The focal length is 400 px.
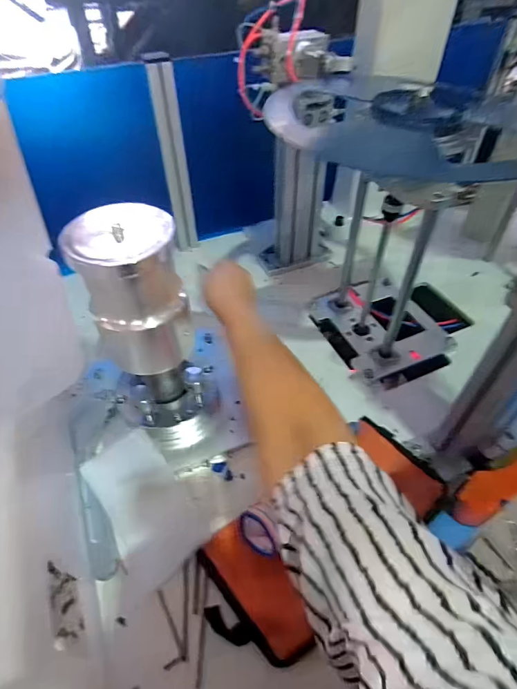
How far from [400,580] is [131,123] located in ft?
2.369

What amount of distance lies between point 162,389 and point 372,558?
369 millimetres

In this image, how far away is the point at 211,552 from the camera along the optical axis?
440 millimetres

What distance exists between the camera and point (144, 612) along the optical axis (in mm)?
416

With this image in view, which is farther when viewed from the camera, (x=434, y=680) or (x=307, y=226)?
(x=307, y=226)

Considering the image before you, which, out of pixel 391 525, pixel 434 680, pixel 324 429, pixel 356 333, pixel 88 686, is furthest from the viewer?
pixel 356 333

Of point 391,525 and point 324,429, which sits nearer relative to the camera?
point 391,525

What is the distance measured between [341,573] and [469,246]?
0.783 meters

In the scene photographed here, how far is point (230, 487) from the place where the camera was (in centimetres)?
50.5

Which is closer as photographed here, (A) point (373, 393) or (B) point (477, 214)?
(A) point (373, 393)

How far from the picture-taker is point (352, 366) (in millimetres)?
627

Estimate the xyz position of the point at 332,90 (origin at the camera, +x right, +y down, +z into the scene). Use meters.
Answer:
(0.100, -0.345, 0.536)

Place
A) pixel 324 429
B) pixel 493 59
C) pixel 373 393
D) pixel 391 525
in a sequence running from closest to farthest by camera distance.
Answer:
pixel 391 525
pixel 324 429
pixel 373 393
pixel 493 59

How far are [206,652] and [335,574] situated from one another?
254mm

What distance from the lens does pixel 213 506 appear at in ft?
1.618

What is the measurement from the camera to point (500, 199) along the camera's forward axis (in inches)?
29.63

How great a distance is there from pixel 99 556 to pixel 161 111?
0.659 metres

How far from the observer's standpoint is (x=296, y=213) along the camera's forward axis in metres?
0.722

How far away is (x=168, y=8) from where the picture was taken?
119.0 centimetres

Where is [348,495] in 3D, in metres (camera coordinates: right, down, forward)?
(0.058, 0.097, 0.255)

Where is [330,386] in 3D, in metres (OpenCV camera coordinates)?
(0.113, 0.066, 0.625)

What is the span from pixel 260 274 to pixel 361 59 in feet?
1.373

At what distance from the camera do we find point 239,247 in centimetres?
82.9
